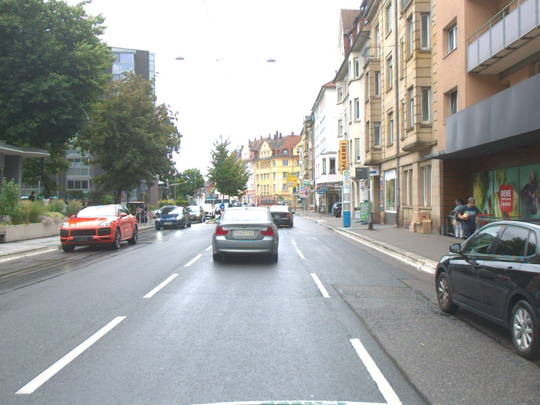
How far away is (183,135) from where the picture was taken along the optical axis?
46.5 metres

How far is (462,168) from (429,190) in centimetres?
286

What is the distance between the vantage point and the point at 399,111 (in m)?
31.3

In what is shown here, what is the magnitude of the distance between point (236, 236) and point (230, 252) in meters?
0.41

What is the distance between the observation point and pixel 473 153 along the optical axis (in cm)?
2146

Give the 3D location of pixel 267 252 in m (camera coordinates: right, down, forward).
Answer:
(-0.07, 1.18, 13.41)

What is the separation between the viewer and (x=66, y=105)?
39.1m

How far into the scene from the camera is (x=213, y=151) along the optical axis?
46.0 m

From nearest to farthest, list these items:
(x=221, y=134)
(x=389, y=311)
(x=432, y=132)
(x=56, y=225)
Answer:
(x=389, y=311) < (x=432, y=132) < (x=56, y=225) < (x=221, y=134)

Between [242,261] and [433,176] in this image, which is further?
[433,176]

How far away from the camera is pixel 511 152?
1920 cm

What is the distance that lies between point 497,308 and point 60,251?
1705cm

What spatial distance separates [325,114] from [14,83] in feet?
137

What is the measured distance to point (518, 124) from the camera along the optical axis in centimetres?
1450

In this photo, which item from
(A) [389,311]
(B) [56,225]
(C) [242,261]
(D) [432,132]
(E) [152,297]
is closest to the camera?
(A) [389,311]

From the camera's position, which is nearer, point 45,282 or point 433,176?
point 45,282

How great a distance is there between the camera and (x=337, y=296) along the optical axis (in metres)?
9.27

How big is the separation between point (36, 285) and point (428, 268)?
9.24m

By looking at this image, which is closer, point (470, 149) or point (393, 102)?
point (470, 149)

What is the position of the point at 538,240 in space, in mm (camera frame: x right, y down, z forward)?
(2929, 400, 5915)

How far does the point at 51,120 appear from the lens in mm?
38528

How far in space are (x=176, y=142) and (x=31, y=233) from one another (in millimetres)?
21643

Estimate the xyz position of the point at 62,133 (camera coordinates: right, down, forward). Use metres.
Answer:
(-15.63, -4.93, 41.24)
